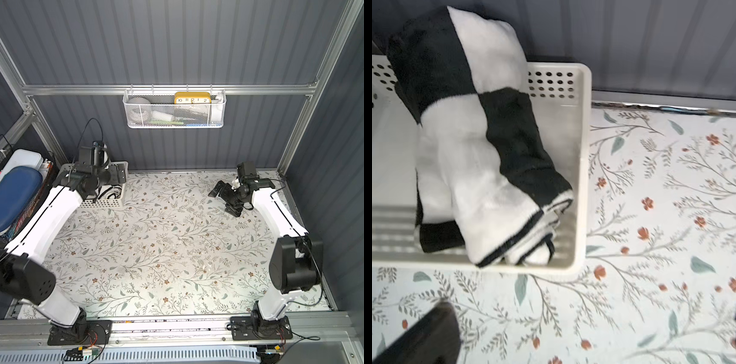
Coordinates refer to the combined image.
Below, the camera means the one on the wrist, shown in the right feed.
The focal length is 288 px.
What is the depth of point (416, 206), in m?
0.390
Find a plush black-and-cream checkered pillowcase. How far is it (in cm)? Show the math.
Location: (472, 145)
Opposite edges: (459, 9), (504, 261)
Span in the image = √((504 − 459)² + (261 − 9)²) = 256 px
Real span ≈ 24.4 cm
Distance from the camera = focal length × real span / span in the image = 288 × 24.4 / 256 = 27.4 cm
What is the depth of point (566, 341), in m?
0.333
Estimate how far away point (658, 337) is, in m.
0.335
